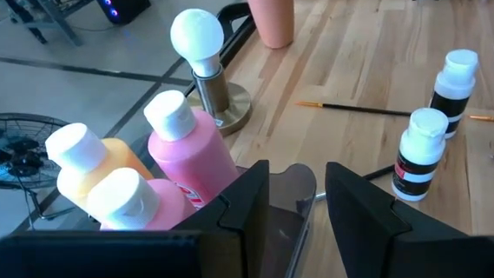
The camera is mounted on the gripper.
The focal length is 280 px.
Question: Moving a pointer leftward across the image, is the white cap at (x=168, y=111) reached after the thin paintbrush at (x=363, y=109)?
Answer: yes

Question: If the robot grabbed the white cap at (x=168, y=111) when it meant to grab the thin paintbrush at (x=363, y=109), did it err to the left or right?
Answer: left

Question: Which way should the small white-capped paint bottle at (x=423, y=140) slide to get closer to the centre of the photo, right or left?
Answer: left

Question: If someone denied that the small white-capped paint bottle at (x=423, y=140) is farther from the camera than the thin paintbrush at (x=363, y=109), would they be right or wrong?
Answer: right

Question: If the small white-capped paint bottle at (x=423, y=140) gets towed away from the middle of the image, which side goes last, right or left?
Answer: left

